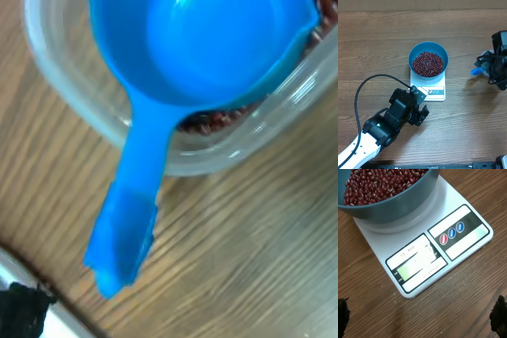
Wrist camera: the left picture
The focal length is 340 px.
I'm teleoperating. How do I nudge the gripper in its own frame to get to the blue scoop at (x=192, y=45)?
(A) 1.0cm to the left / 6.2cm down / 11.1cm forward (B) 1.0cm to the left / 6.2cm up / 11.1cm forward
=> B
